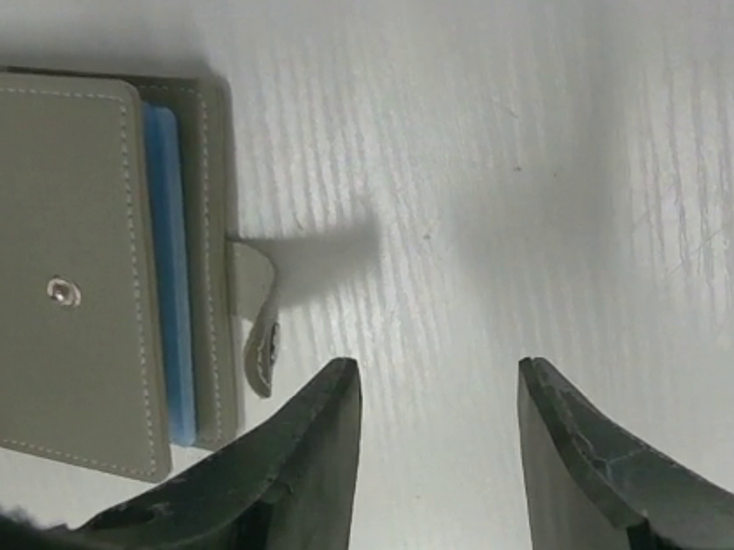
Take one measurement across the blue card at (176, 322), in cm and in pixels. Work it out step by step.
Physical size ≈ 9.2 cm
Edge pixels: (159, 106), (187, 445)
Size in the image = sqrt((187 - 159)^2 + (445 - 106)^2) = 340 px
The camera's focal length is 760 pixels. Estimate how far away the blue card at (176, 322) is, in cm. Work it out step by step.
Distance = focal length * physical size / size in the image = 760 * 9.2 / 340 = 20.6 cm
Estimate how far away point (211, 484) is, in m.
0.085
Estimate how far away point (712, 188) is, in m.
0.178
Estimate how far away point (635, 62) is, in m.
0.172
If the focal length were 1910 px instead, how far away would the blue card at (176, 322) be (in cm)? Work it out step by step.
Distance = focal length * physical size / size in the image = 1910 * 9.2 / 340 = 51.7 cm
